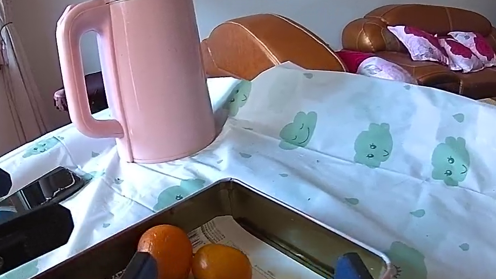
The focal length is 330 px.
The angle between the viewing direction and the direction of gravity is 65°.
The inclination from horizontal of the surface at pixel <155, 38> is 90°.
